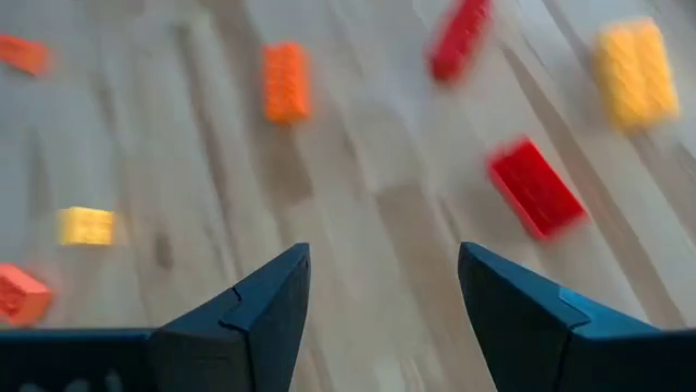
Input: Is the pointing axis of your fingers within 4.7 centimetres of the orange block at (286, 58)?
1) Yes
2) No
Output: 2
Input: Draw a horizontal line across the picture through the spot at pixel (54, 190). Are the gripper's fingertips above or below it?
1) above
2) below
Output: 2
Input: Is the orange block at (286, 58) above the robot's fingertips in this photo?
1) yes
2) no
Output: 1
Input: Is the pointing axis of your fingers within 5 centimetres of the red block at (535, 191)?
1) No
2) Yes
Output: 1
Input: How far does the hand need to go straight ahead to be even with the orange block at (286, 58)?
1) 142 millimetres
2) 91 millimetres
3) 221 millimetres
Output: 3
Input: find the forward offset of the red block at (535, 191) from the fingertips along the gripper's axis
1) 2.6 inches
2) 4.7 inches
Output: 2
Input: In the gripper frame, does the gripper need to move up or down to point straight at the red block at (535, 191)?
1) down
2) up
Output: 1
